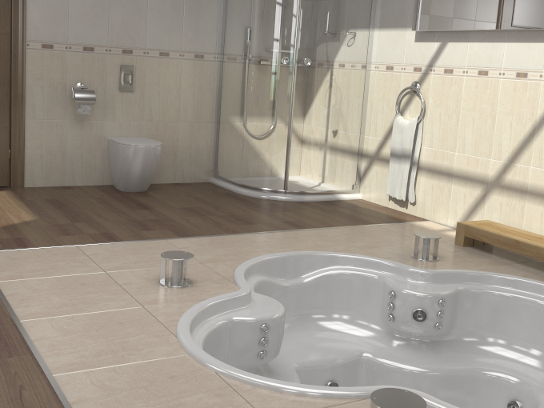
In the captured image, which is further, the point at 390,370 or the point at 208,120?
the point at 208,120

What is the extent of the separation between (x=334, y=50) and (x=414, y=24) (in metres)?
0.63

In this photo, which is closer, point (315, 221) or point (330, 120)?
point (315, 221)

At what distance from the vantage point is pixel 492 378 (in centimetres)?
351

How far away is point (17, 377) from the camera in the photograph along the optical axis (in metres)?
2.18

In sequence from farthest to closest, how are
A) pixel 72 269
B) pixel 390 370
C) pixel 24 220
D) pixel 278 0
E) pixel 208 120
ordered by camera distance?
pixel 208 120
pixel 278 0
pixel 24 220
pixel 390 370
pixel 72 269

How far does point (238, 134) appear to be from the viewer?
5.56m

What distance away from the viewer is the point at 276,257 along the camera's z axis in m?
3.73

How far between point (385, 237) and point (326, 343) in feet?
3.23

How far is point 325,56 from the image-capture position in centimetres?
527

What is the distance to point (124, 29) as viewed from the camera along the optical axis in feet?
17.5

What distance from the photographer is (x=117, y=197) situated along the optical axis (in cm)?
506

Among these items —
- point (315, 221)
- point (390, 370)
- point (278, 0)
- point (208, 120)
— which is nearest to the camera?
point (390, 370)

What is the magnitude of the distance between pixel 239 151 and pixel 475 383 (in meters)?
2.72

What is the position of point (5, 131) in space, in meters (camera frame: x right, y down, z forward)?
(-1.93, -0.52, 5.04)

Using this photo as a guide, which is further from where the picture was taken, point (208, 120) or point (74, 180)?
point (208, 120)

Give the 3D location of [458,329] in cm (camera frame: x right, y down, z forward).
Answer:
(95, 64, 368)

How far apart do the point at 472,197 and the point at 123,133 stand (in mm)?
2641

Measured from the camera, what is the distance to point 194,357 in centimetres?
241

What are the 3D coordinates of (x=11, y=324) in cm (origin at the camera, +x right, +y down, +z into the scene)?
(-96, 44, 259)

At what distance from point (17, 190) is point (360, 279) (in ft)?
8.73

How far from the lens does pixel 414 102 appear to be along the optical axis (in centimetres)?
510

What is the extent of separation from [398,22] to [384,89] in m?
0.50
